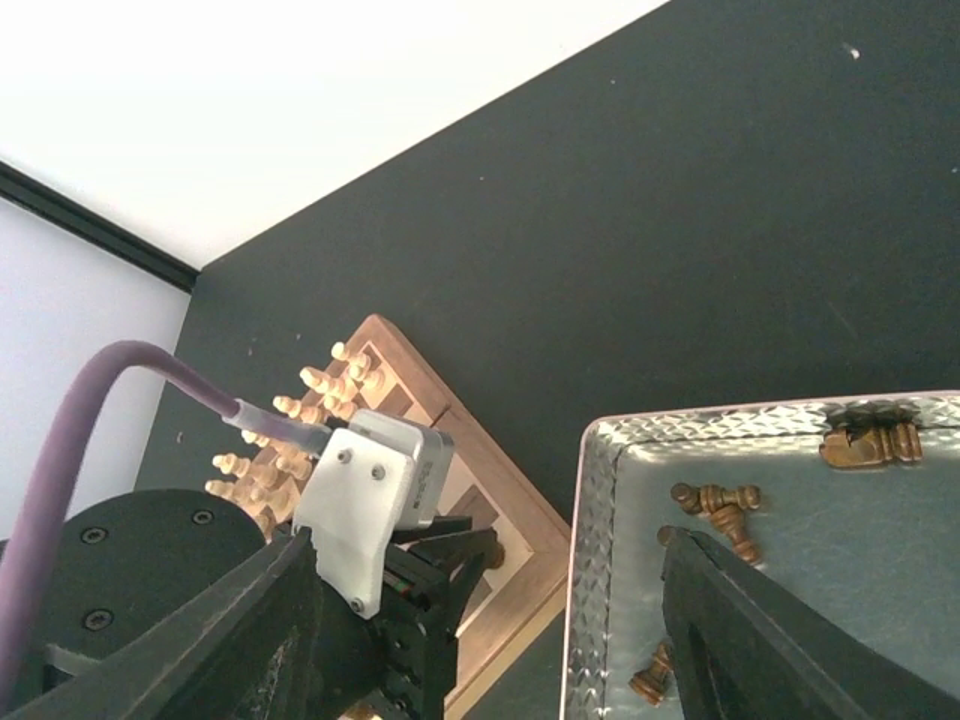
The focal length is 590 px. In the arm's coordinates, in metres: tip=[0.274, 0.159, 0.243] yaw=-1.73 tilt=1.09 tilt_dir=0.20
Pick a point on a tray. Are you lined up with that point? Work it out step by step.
Tray: pixel (861, 543)
Where the gripper would land if it went straight down: (781, 651)
Error right in the image ≈ 0.043 m
Error up in the image ≈ 0.042 m
Image right, in the arm's axes = (cos(yaw), sin(yaw)) = (cos(-1.73), sin(-1.73)) = (-0.159, -0.987)
Image up, in the arm's axes = (-sin(yaw), cos(yaw)) = (0.987, -0.159)
Move = error right · image right + error up · image up = 0.043 · (-0.159, -0.987) + 0.042 · (0.987, -0.159) = (0.035, -0.049) m
New position = tip + move = (0.274, 0.159) + (0.035, -0.049) = (0.309, 0.110) m
Length of the move = √(0.035² + (-0.049)²) = 0.060 m
Lined up (within 0.02 m)? 0.060 ≥ 0.02, so no
